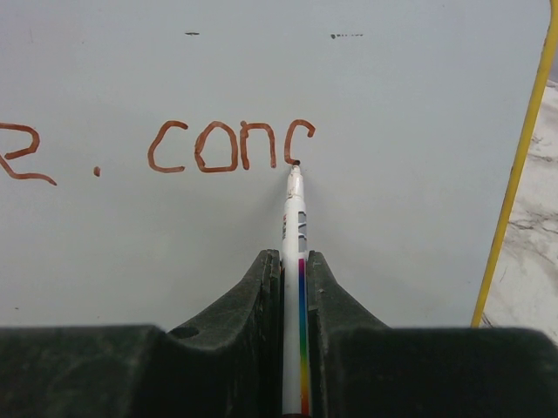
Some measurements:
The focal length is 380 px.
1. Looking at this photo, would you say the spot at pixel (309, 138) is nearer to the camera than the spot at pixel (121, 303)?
Yes
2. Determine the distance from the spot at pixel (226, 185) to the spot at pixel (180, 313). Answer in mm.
93mm
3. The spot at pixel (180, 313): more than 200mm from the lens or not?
Yes
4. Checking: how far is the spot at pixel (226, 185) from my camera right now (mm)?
206mm
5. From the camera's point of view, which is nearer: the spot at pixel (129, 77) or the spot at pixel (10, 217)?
The spot at pixel (129, 77)
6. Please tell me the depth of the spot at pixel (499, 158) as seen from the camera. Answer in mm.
197mm
